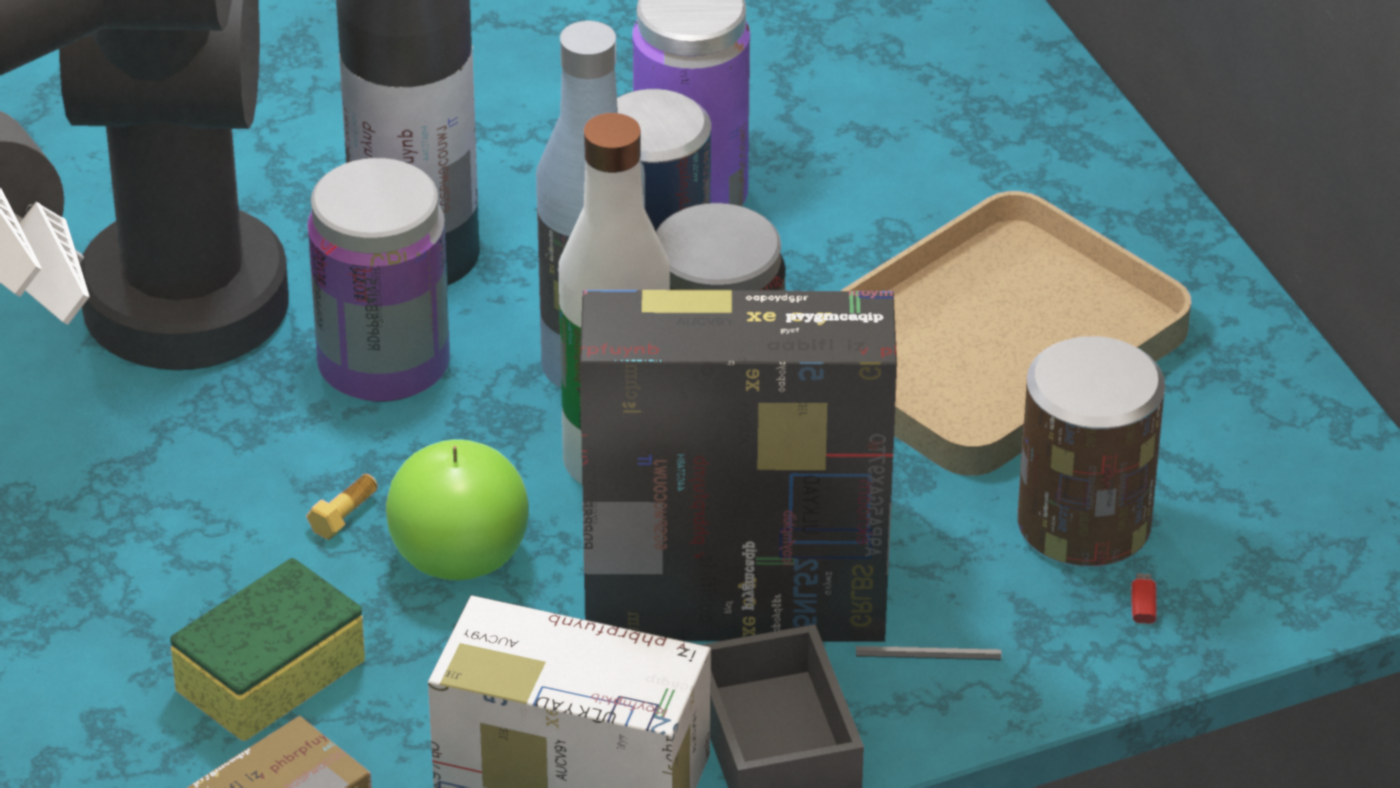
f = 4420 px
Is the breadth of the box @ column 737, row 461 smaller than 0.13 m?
No.
